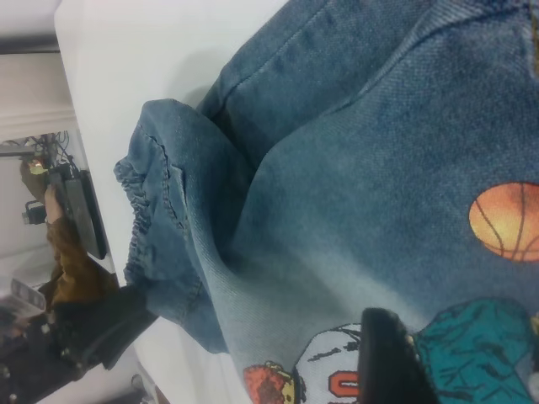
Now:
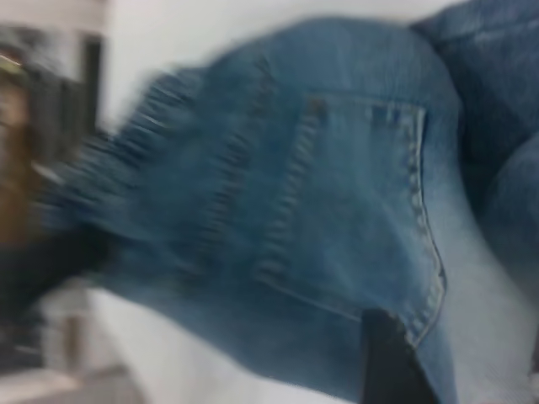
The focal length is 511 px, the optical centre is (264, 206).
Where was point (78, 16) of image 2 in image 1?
[50, 121]
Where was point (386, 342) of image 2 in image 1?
on the gripper
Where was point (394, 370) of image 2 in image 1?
on the gripper
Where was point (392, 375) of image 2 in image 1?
on the gripper
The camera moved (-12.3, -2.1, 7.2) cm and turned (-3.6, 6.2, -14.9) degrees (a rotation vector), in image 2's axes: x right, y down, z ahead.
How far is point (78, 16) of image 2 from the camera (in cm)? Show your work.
Match in image 1: (50, 121)
Lens distortion: small
Without the rotation = (50, 121) rotated by (3.6, -6.2, 14.9) degrees = (14, 19)
Shift in x = 14 - 78 = -64 px
Pixels from centre = 14 - 264 = -250 px
Depth = (focal length × move right - pixels from centre × move ahead) / shift = (511 × (-12.3) - (-250) × 7.2) / (-64) = (-6285.3 - (-1800)) / (-64) = -4485.3 / (-64) = 70.1 cm
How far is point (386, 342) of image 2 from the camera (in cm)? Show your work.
Match in image 1: it moves with the camera, so can't triangulate
Estimated depth ≈ 10.5 cm
